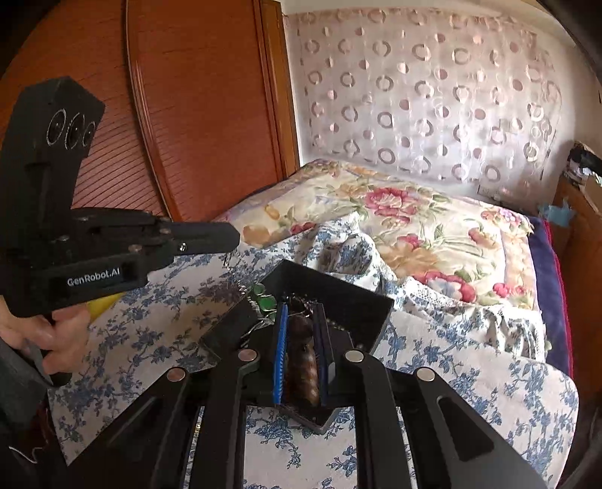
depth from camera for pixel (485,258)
It's 2.1 ft away.
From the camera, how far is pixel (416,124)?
The camera is 4.8 ft from pixel (416,124).
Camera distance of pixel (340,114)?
Maybe 5.8 ft.
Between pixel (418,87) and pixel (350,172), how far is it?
I'd say 3.3 ft.
